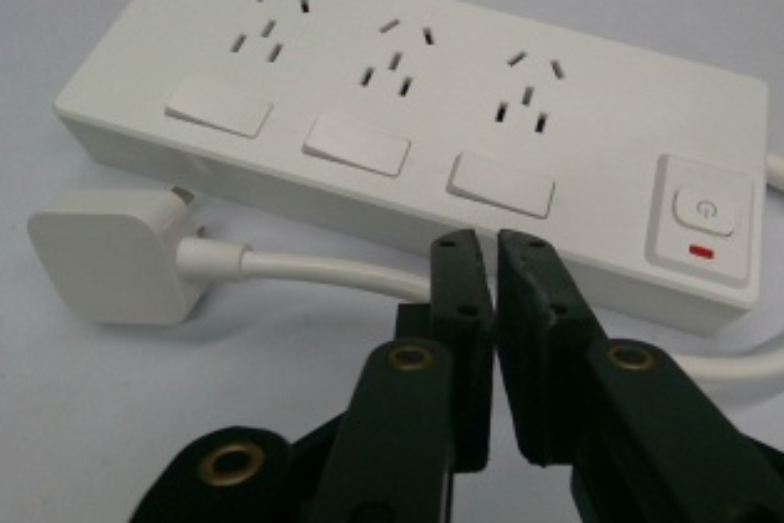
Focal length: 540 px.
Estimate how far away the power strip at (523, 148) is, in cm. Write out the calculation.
Real span ≈ 21.3 cm
Edges: (110, 30), (761, 216)
Apparent span = √((761 − 110)² + (216 − 30)²) = 677 px
Depth = focal length × real span / apparent span = 540 × 21.3 / 677 = 17.0 cm
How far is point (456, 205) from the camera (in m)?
0.155
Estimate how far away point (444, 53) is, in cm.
17.8
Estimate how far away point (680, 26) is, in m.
0.225
